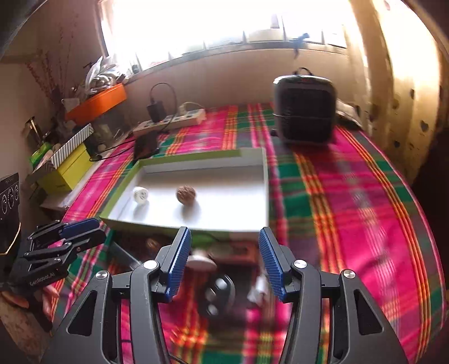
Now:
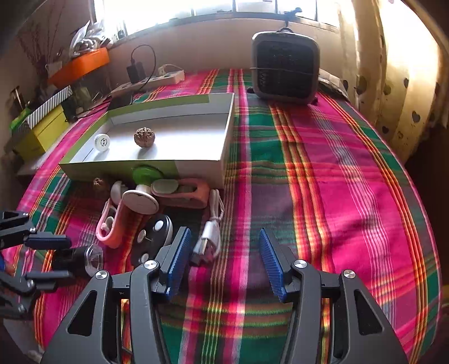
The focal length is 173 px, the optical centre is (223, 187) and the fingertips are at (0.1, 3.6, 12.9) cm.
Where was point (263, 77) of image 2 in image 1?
[286, 124]
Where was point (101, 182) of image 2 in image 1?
[155, 244]
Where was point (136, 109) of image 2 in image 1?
[169, 160]
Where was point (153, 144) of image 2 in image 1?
[195, 201]
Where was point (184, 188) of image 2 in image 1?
[236, 251]
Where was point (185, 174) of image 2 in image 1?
[236, 238]
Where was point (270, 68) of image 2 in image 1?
[292, 116]
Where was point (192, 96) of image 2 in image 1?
[222, 146]
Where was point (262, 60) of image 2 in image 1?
[284, 107]
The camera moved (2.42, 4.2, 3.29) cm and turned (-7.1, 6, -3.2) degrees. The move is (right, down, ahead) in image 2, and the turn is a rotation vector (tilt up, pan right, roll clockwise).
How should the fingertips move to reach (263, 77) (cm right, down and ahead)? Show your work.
Same point in image 1: (286, 124)
Lens distortion: too large to triangulate
Depth by eye ≈ 23.6 cm
Right of the camera ≈ 6.6 cm
Down from the camera ≈ -18.1 cm
From the fingertips = (right, down, depth) − fingertips = (6.6, -18.1, 23.6) − (0.1, 3.6, 12.9) = (6.5, -21.7, 10.7) cm
Between the fingers? no
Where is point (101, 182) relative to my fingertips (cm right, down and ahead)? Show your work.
Same point in image 1: (155, 244)
Lens distortion: too large to triangulate
Depth by eye ≈ 13.7 cm
Right of the camera ≈ -11.9 cm
Down from the camera ≈ -0.5 cm
From the fingertips = (right, down, depth) − fingertips = (-11.9, -0.5, 13.7) − (0.1, 3.6, 12.9) = (-12.0, -4.1, 0.8) cm
Between the fingers? no
